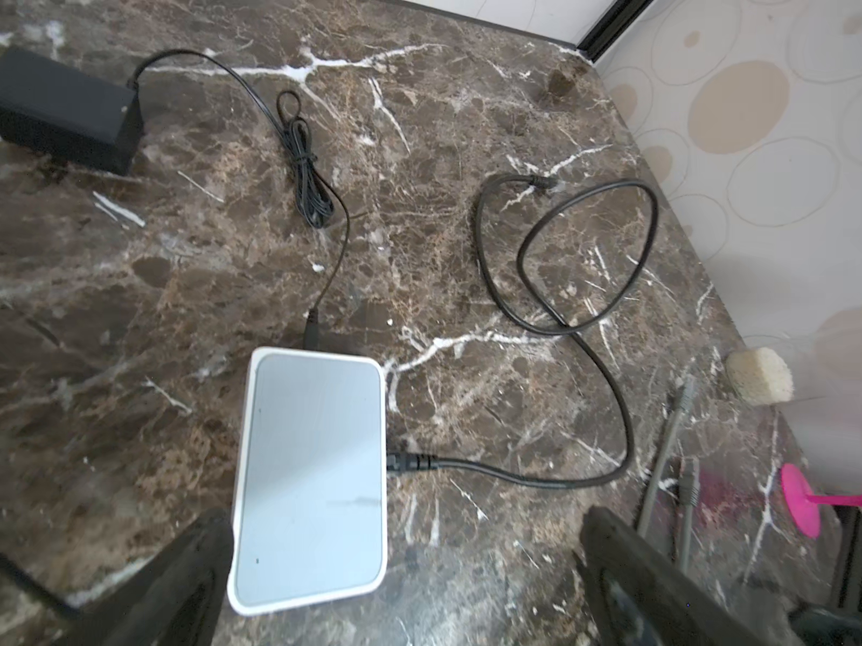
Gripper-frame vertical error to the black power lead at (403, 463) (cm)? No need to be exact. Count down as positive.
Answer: 7
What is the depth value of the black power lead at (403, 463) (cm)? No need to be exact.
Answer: 20
